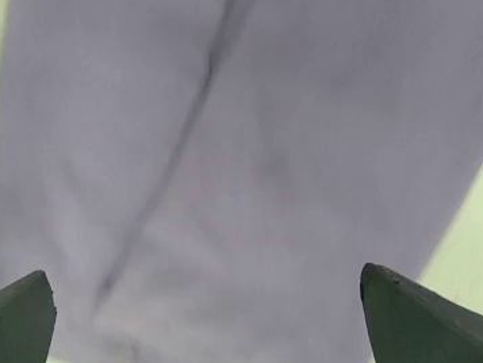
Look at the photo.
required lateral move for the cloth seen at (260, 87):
Right.
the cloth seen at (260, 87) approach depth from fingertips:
11.6 centimeters.
